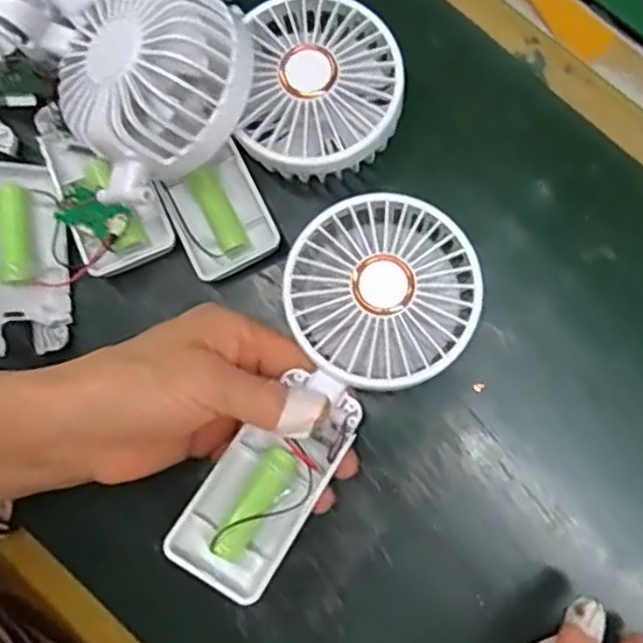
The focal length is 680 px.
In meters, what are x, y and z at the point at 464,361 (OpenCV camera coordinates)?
(0.070, 0.019, 0.327)

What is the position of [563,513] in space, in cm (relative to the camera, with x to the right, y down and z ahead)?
(11.7, 9.2, 32.1)

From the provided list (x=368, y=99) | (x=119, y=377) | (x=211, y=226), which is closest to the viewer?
(x=119, y=377)

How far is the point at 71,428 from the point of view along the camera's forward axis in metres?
0.272

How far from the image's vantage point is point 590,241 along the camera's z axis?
0.330 m

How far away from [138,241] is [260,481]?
135 mm

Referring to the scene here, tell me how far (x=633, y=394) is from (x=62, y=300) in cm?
29.1

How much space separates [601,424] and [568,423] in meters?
0.016

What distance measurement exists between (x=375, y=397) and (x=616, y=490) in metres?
0.125

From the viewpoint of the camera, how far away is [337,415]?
12.01 inches

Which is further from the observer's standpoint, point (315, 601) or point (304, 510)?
point (315, 601)

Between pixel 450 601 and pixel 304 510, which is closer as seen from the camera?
pixel 304 510

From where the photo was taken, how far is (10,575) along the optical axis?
1.083ft

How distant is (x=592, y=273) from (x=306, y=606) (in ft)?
0.695

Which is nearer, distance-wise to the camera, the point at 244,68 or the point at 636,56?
the point at 244,68

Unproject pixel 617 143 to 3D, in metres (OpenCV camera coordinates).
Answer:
(0.153, -0.092, 0.332)

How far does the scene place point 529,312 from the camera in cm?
32.9

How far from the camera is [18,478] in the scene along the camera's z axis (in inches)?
11.68

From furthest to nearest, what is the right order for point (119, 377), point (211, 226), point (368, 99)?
1. point (211, 226)
2. point (368, 99)
3. point (119, 377)

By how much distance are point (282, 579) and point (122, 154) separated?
0.205 m

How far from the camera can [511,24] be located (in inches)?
13.53

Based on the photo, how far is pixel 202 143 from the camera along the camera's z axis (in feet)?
0.987

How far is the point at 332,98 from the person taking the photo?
1.029 ft
